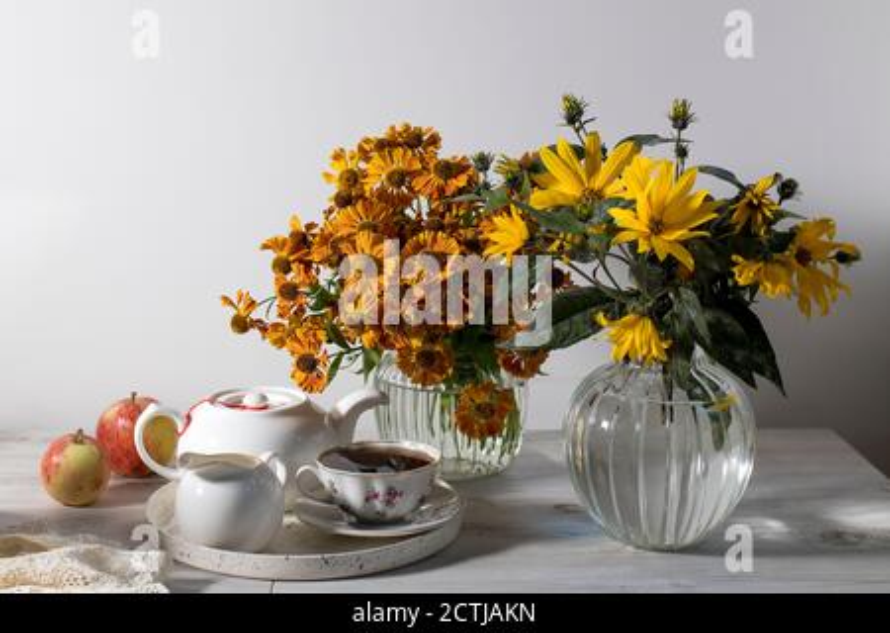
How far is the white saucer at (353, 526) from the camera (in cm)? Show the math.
Edges: (300, 520), (461, 503)
Physical size ~ 16.4 cm
Size in the image = sqrt((461 - 300)**2 + (520 - 503)**2) = 162 px
Focal length ~ 1220 px
Depth = focal length * physical size / size in the image = 1220 * 16.4 / 162 = 123.5 cm
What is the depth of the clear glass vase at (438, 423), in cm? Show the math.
Edges: (374, 417), (524, 417)
Physical size ~ 17.6 cm
Size in the image = 524 - 374 = 150 px
Depth = focal length * physical size / size in the image = 1220 * 17.6 / 150 = 143.1 cm
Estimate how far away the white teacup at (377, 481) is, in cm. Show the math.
Edges: (295, 475), (438, 475)
Physical size ~ 14.2 cm
Size in the image = 438 - 295 = 143 px
Depth = focal length * physical size / size in the image = 1220 * 14.2 / 143 = 121.1 cm
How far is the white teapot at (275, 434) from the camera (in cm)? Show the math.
Edges: (132, 434), (355, 430)
Physical size ~ 23.6 cm
Size in the image = sqrt((355 - 132)**2 + (434 - 430)**2) = 223 px
Depth = focal length * physical size / size in the image = 1220 * 23.6 / 223 = 129.1 cm
